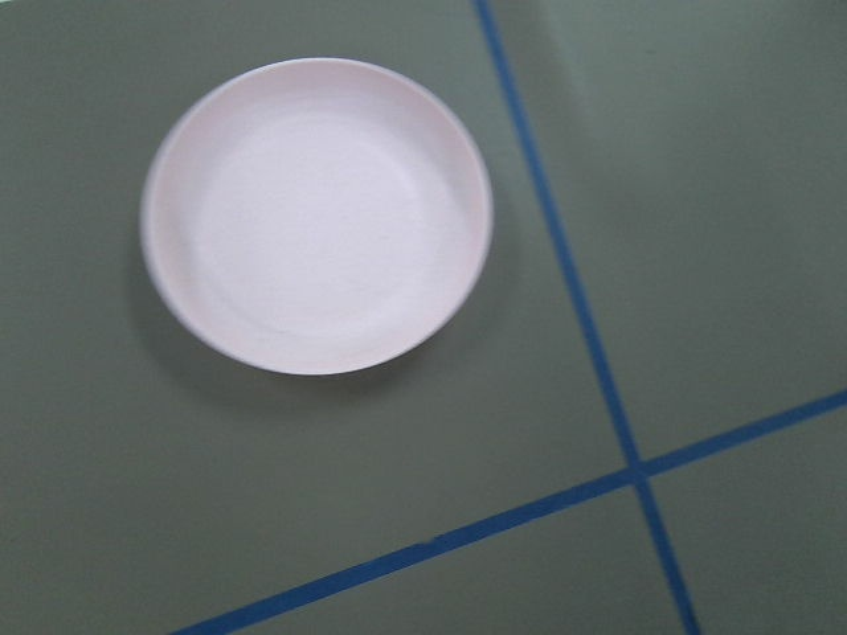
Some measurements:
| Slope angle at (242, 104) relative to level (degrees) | 23 |
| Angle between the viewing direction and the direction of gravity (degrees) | 16 |
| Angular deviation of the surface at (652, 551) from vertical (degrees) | 90 |
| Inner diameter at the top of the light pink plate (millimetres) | 190 |
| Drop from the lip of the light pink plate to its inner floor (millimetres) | 18 |
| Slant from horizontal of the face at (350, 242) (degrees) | 1 |
